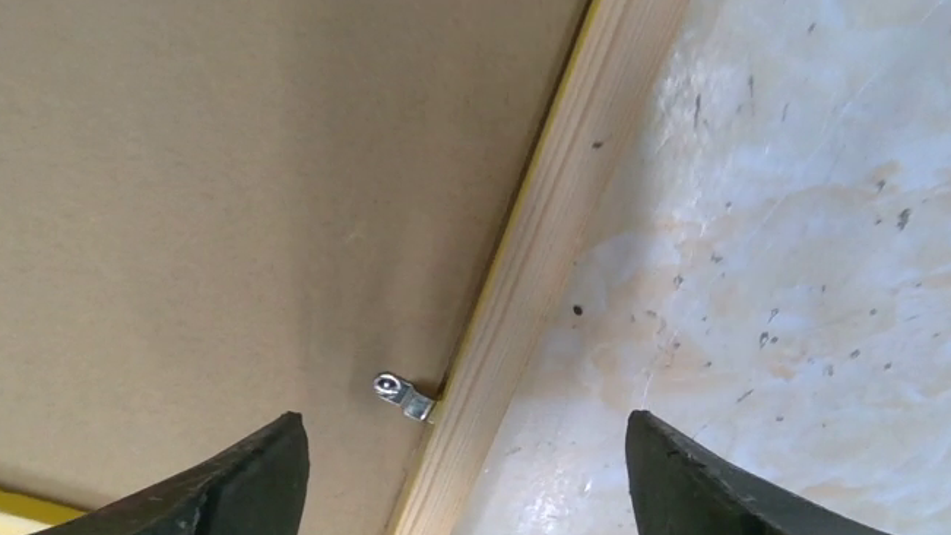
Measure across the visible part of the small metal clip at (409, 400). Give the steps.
Actual size: about 1.7 cm
Edges: (377, 377), (428, 414)
Size in the image = sqrt((428 - 377)^2 + (414 - 377)^2) = 63 px
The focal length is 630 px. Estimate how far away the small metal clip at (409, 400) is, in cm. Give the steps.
Depth = focal length * actual size / size in the image = 630 * 1.7 / 63 = 17.0 cm
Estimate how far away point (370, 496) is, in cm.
19.0
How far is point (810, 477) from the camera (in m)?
0.185
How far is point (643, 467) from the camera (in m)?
0.133
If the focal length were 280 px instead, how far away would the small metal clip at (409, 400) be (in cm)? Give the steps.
Depth = focal length * actual size / size in the image = 280 * 1.7 / 63 = 7.6 cm
